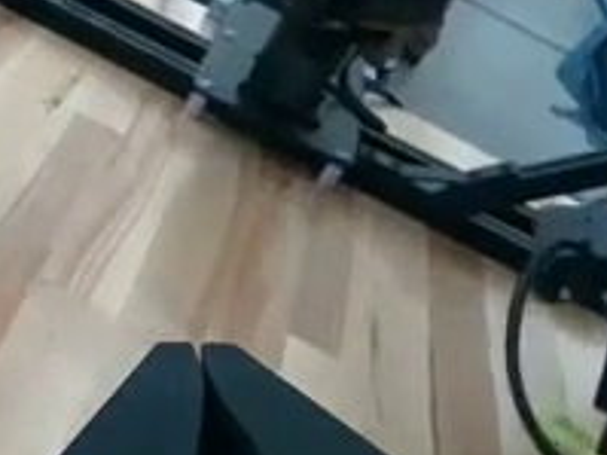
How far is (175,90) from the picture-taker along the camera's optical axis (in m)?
0.698

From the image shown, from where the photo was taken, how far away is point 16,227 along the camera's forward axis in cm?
49.2

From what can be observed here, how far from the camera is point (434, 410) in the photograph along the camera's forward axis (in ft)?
1.825

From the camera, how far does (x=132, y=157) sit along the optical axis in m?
0.603

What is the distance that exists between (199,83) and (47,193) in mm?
190

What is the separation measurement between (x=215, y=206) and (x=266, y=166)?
0.272 feet

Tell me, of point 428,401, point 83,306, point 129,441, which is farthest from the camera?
point 428,401

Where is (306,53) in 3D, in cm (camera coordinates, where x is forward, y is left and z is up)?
(68.7, 0.1, 11.9)

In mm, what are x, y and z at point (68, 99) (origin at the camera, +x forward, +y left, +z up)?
(618, 151, 82)

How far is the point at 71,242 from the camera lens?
506 mm

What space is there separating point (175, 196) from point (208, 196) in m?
0.027

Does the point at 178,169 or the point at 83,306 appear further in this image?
the point at 178,169

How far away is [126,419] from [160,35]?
0.673 metres

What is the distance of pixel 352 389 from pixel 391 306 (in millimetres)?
99

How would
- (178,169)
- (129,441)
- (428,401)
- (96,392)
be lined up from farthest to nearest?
(178,169) → (428,401) → (96,392) → (129,441)

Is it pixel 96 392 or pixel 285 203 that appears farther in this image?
pixel 285 203

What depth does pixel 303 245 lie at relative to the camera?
62.2cm

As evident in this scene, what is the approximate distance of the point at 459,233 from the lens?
733mm

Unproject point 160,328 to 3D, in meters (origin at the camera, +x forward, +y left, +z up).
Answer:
(0.490, 0.072, -0.050)

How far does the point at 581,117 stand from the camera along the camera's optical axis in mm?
3166

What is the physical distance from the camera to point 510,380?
0.602 m

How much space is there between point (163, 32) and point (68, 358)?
35.9 centimetres
